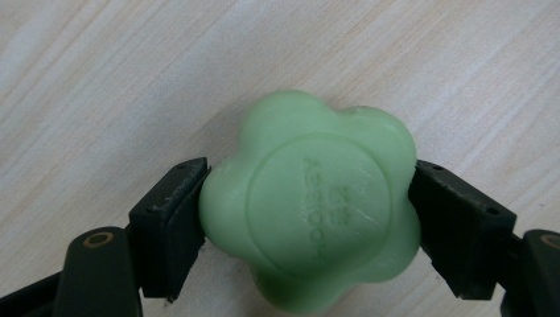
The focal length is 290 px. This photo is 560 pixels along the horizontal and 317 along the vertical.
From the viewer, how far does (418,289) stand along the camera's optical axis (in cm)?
11.4

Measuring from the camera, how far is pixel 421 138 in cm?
11.1

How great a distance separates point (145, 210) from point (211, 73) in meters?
0.06

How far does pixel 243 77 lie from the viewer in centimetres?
10.7

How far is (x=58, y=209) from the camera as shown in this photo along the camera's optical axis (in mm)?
109

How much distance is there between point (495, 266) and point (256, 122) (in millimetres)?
67

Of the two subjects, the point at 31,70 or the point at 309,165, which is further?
the point at 31,70

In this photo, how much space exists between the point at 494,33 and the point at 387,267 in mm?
100

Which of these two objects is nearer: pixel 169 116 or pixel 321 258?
pixel 321 258

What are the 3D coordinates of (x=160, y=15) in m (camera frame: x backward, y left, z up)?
(-0.105, 0.044, 0.053)

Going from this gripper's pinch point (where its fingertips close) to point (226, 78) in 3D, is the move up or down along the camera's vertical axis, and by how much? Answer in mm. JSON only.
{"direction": "up", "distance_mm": 37}

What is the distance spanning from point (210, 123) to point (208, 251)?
5.0cm

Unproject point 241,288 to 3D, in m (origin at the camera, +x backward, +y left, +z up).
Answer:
(-0.113, 0.015, -0.051)

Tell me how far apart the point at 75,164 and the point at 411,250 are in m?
0.12

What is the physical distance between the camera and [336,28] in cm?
10.7

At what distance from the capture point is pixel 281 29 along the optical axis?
0.11 meters

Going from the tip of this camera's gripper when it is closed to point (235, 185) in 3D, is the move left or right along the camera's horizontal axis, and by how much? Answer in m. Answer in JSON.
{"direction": "left", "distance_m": 0.020}

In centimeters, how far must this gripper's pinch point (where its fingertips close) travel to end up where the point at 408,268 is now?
5.5

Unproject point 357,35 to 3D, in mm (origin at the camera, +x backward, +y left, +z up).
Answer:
(-107, -29, 47)

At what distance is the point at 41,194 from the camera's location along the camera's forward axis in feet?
0.35

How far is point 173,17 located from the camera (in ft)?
0.34

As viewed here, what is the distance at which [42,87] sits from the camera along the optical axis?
106 millimetres

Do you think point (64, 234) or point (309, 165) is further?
point (64, 234)

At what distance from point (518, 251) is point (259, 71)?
0.302 ft

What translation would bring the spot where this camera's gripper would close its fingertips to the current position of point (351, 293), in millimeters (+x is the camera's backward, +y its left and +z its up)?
(0, -19, -47)
